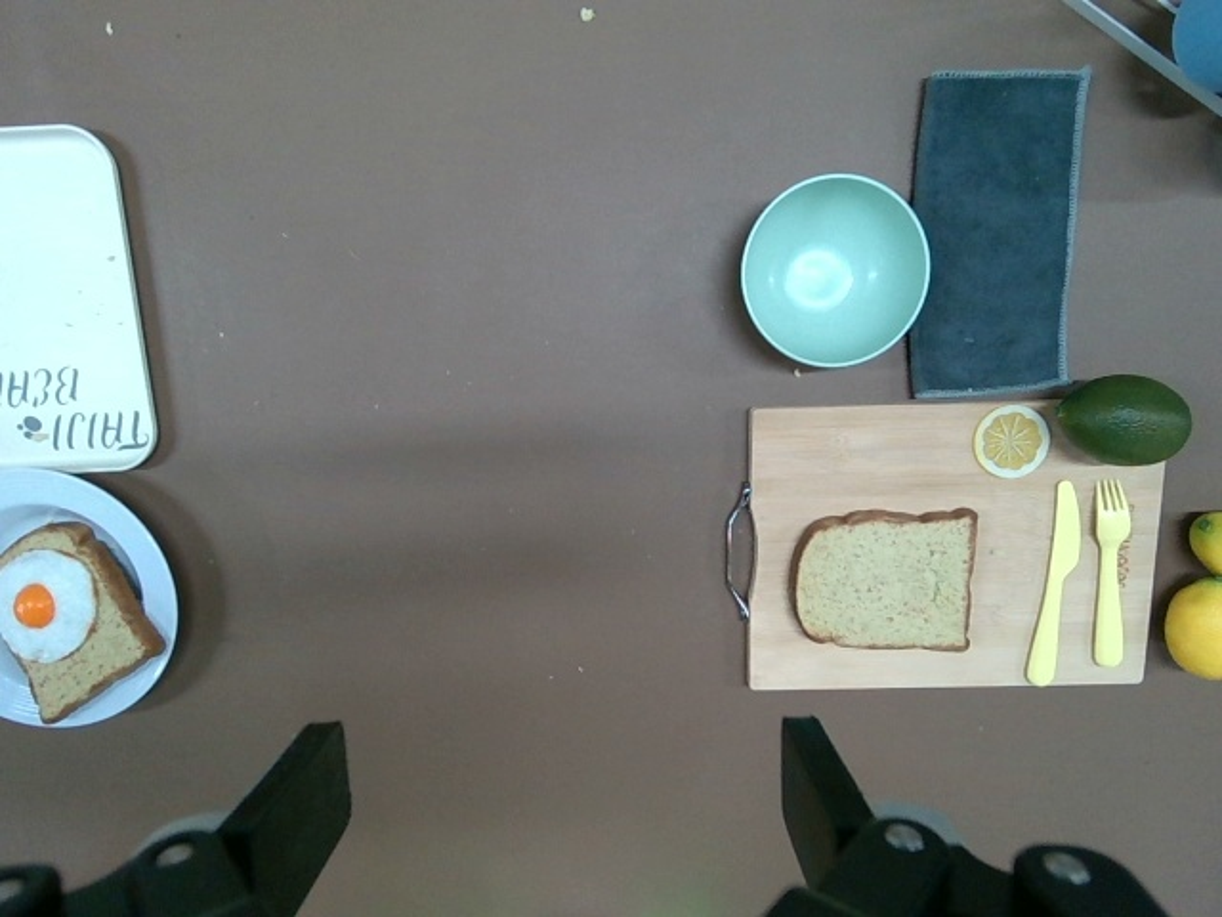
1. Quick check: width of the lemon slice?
Around 5.9 centimeters, I'd say.
